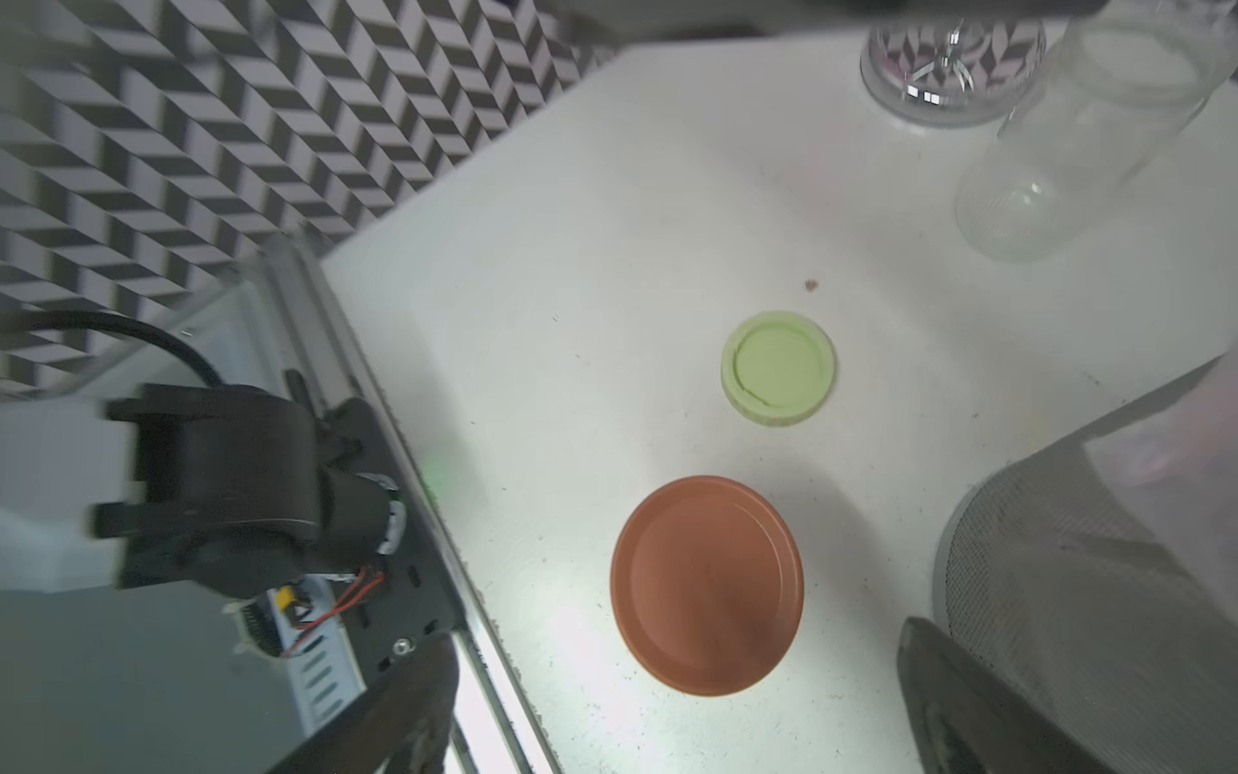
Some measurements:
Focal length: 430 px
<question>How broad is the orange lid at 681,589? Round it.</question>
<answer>0.08 m</answer>
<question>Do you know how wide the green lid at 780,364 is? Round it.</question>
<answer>0.08 m</answer>
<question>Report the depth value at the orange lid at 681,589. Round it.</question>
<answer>0.19 m</answer>
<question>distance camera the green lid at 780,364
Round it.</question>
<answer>0.32 m</answer>
